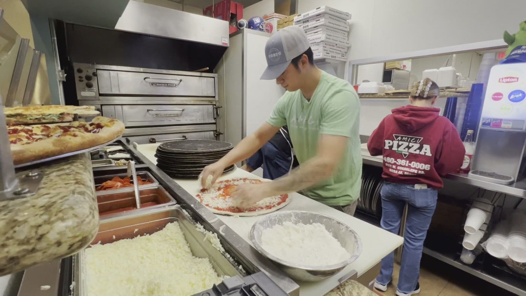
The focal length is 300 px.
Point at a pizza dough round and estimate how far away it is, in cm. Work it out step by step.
Position in the image: (229, 202)
Edge pixels: (195, 195), (289, 202)
Span in the image = √((289 - 195)² + (202 - 195)²) = 94 px
Real span ≈ 45.1 cm
Distance = focal length × real span / span in the image = 300 × 45.1 / 94 = 143.9 cm
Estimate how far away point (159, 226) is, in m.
1.234
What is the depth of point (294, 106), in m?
1.777
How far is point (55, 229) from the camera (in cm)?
40.3
